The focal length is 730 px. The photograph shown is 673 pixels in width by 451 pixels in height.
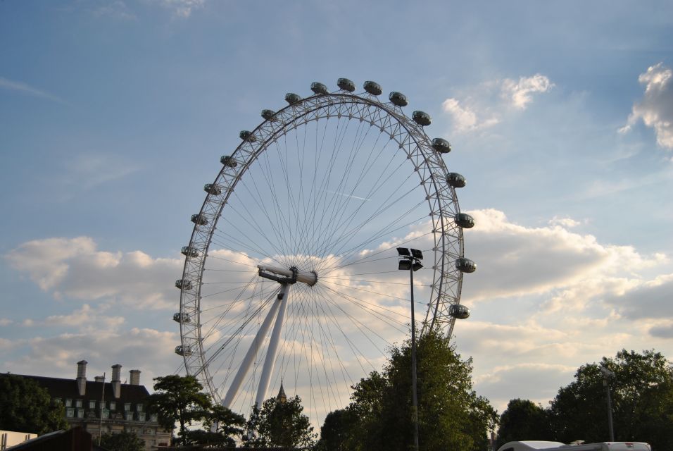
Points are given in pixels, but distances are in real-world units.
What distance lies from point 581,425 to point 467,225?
34.3 m

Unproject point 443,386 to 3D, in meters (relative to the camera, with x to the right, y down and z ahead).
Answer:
(6.19, 9.28, 41.84)

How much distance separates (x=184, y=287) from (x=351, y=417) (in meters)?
23.7

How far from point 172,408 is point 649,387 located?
46.1 meters

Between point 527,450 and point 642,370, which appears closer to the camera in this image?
point 527,450

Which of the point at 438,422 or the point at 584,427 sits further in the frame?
the point at 584,427

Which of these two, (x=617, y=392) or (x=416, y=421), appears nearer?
(x=416, y=421)

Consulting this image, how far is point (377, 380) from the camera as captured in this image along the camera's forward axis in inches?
1823

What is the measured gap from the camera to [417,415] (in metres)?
38.4

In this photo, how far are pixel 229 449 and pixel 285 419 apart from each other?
6.50 metres

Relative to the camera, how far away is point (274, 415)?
56438 millimetres

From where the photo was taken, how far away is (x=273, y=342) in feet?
187

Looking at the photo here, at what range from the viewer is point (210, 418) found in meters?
55.8

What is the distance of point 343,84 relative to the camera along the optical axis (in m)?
60.2

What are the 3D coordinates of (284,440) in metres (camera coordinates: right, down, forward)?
(-3.96, 16.42, 55.56)

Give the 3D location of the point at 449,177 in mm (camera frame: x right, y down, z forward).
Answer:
(8607, -3620, 55250)

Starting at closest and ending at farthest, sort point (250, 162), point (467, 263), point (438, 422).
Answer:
point (438, 422)
point (467, 263)
point (250, 162)

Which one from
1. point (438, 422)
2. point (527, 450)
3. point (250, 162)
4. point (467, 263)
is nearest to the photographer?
point (527, 450)

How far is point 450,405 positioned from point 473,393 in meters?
4.87

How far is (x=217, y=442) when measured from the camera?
54.4 metres

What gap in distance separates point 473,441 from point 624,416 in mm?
35615

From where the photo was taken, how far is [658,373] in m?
71.2

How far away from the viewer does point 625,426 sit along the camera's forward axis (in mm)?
69875
